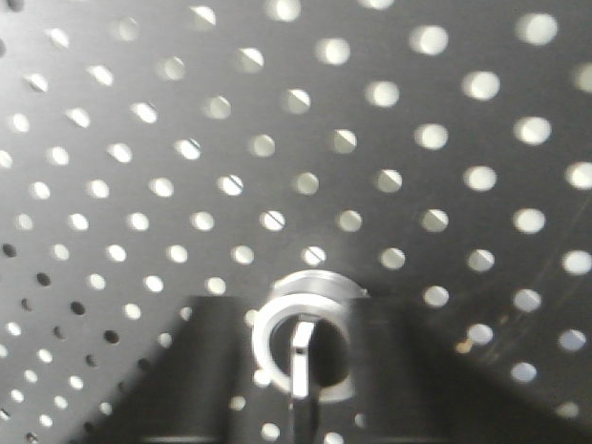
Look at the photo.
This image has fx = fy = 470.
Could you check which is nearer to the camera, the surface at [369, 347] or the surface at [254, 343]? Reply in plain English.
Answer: That would be the surface at [369, 347].
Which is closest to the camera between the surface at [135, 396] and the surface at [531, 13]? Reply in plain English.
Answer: The surface at [135, 396] sits closer.
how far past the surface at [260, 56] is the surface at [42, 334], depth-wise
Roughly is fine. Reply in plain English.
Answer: My estimate is 6cm.
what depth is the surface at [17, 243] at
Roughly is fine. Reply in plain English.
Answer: The depth is 17cm.
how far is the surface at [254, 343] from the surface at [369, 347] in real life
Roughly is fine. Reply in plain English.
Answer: About 5cm apart.
